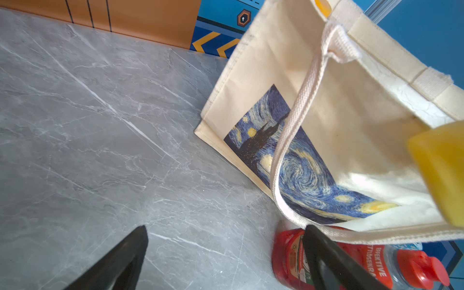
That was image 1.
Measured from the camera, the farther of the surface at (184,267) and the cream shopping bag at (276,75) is the surface at (184,267).
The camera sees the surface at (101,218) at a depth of 8.9 in.
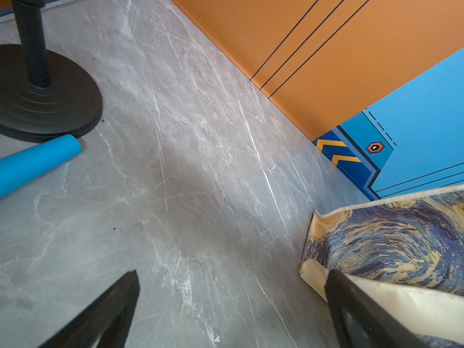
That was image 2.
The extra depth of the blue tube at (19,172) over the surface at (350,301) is 3.8 in.
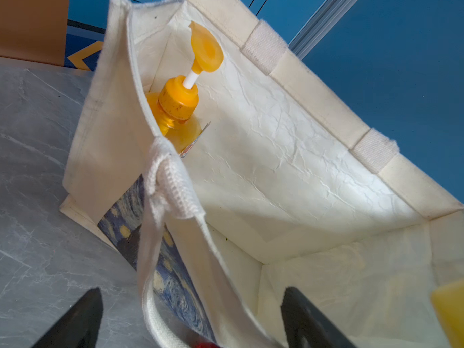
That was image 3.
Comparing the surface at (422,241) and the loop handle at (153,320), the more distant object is the surface at (422,241).
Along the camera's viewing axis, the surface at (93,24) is 14.9 in out.
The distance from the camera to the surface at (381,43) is 23.6 in.
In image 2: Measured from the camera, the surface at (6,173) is 6.7 in away.
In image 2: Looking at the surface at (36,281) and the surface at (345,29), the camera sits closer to the surface at (36,281).
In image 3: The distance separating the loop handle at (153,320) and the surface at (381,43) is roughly 28.1 in.
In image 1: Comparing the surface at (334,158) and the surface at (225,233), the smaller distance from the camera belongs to the surface at (334,158).
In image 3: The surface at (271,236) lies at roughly 15.8 in from the camera.
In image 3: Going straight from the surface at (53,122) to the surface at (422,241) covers 20.1 in.
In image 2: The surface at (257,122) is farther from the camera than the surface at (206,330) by 9.2 in.
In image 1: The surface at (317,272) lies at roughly 3.3 in from the camera.
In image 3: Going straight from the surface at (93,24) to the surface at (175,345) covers 19.2 in.
